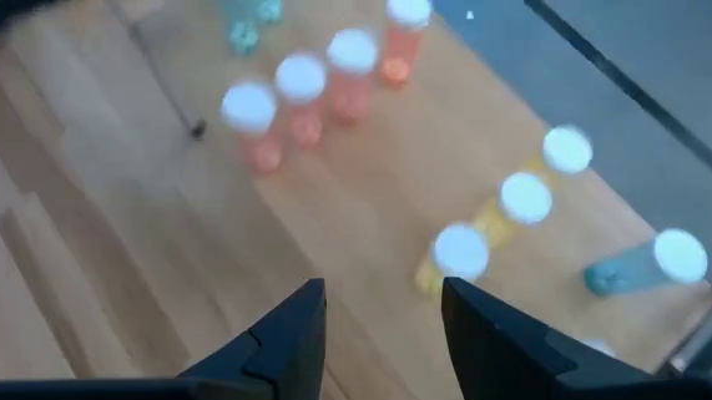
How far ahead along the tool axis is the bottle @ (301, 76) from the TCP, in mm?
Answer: 137 mm.
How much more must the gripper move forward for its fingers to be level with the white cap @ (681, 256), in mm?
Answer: 85 mm.
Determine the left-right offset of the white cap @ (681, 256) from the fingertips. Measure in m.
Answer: Right by 0.152 m.
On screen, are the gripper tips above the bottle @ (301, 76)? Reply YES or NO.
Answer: NO.
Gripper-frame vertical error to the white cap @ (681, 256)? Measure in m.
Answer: Down by 0.029 m.
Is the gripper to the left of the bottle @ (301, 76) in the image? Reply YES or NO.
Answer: NO.
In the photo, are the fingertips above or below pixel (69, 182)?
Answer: Below.
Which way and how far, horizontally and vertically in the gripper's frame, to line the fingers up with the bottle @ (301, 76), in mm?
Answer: Left by 39 mm / up by 54 mm.
